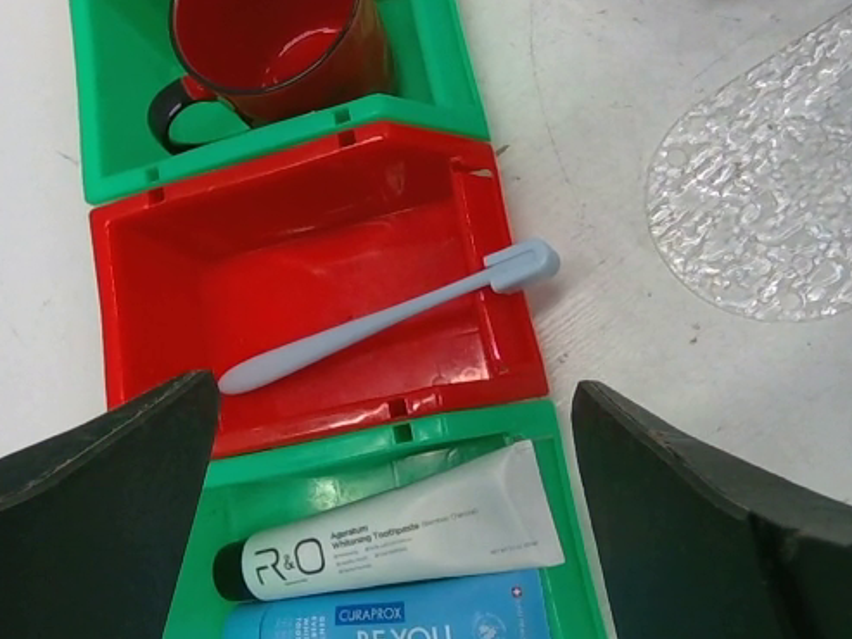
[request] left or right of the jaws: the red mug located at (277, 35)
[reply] left
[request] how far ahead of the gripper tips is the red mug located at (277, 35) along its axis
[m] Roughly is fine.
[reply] ~0.26 m
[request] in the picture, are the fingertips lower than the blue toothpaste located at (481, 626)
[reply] no
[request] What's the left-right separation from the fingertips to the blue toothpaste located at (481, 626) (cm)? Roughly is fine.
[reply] right 3 cm
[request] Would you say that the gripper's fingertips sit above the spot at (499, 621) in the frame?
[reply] yes
